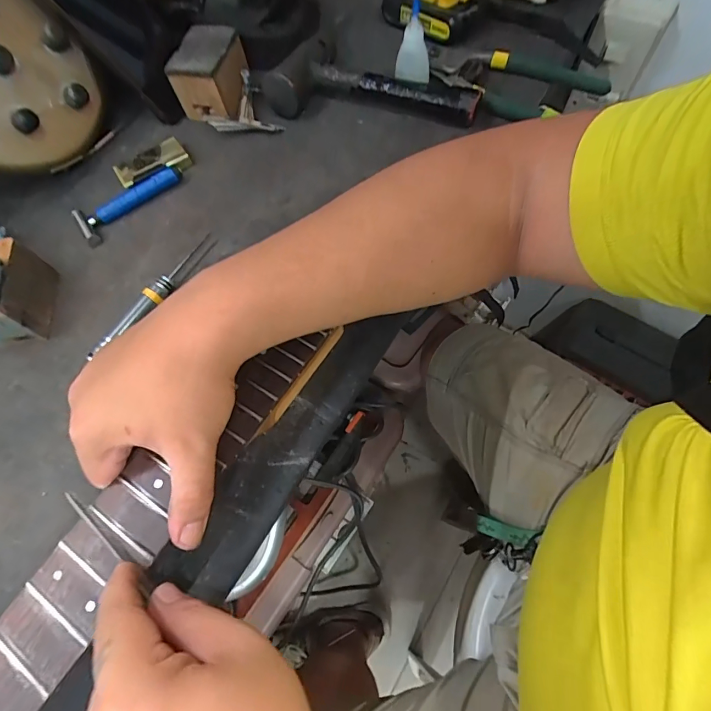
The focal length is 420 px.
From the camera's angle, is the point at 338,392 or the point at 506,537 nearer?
the point at 338,392

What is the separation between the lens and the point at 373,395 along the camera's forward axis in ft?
2.300

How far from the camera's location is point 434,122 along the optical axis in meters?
0.414

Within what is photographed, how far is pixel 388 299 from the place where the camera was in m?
0.295

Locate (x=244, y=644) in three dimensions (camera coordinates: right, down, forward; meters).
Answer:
(-0.052, 0.136, 0.196)

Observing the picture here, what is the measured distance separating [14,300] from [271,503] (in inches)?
10.09

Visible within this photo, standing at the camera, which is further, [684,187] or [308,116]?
[308,116]

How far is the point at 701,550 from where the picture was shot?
199 mm

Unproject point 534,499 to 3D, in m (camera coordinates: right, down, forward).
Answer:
(0.200, 0.161, 0.466)

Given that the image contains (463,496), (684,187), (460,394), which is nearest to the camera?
(684,187)

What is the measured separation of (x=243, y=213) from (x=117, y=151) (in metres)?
0.181

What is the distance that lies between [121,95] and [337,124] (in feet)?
0.767

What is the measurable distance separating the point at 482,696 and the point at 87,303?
0.522m

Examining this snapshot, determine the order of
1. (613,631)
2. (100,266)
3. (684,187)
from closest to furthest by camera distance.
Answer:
(684,187)
(613,631)
(100,266)

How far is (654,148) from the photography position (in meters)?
0.225

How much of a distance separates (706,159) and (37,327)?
0.465 metres

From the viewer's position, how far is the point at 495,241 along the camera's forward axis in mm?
291

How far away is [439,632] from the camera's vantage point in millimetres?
876

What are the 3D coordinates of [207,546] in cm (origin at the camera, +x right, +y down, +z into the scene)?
(-9.9, 12.7, 27.8)

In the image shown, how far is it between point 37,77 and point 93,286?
0.652 ft

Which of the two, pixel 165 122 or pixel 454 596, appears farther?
pixel 454 596

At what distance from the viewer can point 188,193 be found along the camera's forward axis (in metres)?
0.403

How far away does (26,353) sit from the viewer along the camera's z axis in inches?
13.70
